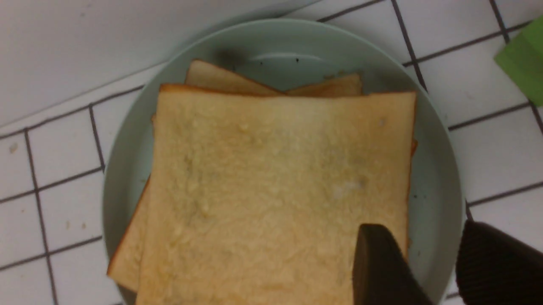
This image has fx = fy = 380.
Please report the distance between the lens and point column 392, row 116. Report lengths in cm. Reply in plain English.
18.7 centimetres or so.
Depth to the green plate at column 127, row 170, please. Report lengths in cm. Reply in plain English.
22.9 centimetres, roughly.
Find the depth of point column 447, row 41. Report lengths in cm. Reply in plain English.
Estimated at 21.9 centimetres.
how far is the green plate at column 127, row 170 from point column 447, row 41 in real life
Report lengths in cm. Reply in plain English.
approx 20.1 centimetres
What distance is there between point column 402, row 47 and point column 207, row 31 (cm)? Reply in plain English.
That's roughly 11.5 centimetres.
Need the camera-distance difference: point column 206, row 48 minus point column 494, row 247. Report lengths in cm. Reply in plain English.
By about 12.6 centimetres.
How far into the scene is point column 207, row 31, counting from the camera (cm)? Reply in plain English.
It's roughly 22.9 centimetres from the lens.
